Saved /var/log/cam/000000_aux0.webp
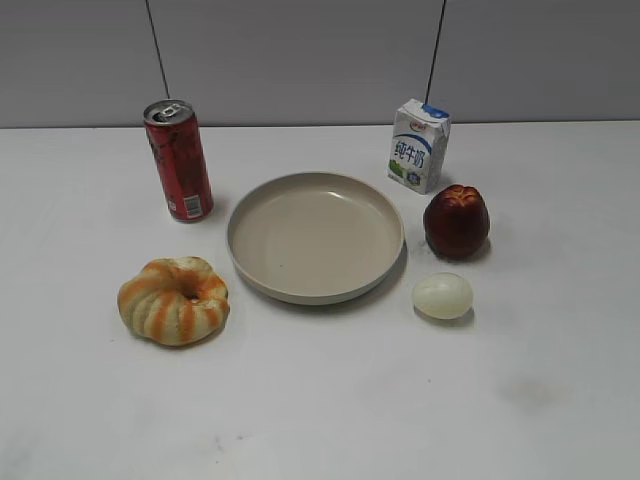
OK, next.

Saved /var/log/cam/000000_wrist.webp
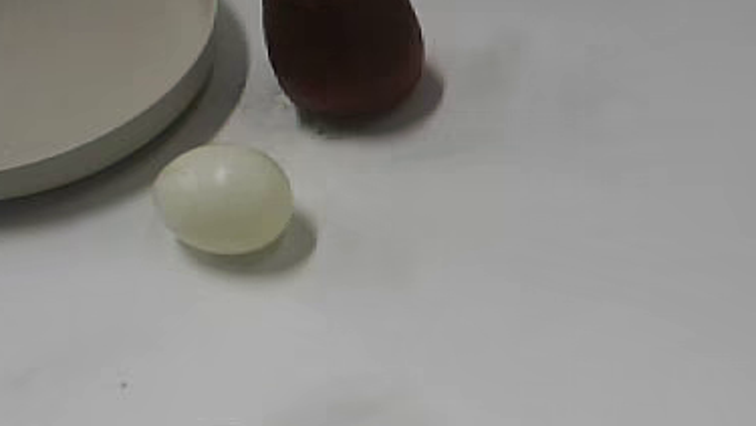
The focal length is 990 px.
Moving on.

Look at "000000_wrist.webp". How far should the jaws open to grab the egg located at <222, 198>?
about 5.3 cm
